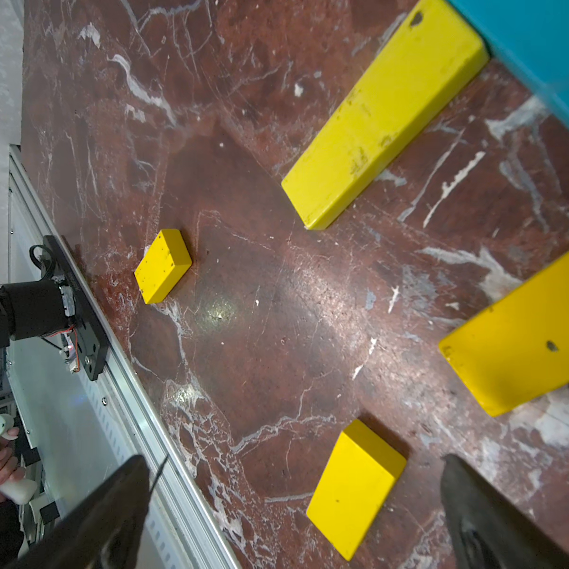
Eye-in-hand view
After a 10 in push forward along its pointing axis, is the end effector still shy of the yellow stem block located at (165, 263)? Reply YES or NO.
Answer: NO.
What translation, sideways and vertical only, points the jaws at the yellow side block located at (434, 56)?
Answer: Right 1.9 in / up 4.1 in.
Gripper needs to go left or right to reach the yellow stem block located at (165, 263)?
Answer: Left.
